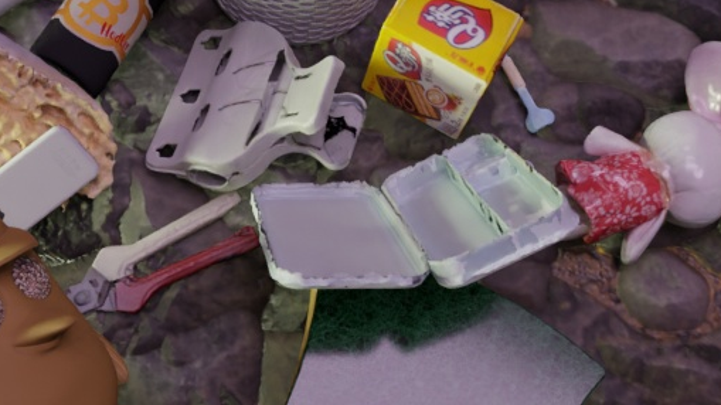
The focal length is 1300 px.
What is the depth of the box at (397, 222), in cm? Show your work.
Endpoints: (267, 269), (567, 199)
Real span ~ 19.7 cm
Span in pixels = sqrt((567 - 267)**2 + (269 - 199)**2) = 308 px
Depth = focal length * real span / span in pixels = 1300 * 19.7 / 308 = 83.1 cm
